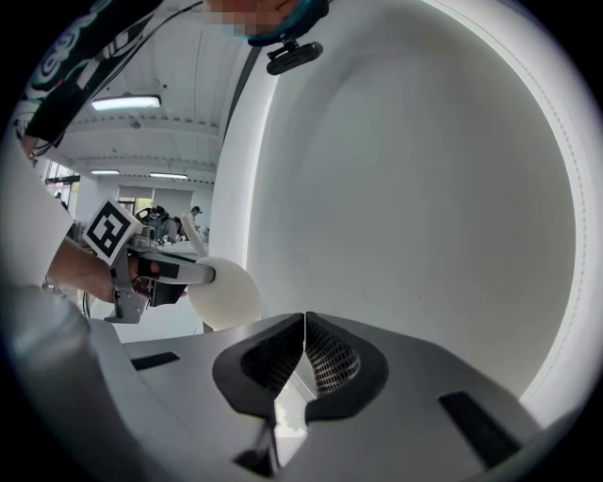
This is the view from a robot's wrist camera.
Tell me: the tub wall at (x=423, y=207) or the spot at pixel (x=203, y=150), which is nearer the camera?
tub wall at (x=423, y=207)

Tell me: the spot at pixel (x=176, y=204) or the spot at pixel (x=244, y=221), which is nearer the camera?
spot at pixel (x=244, y=221)

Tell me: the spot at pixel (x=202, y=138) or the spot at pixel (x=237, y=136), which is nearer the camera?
spot at pixel (x=237, y=136)

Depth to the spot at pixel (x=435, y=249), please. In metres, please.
0.096

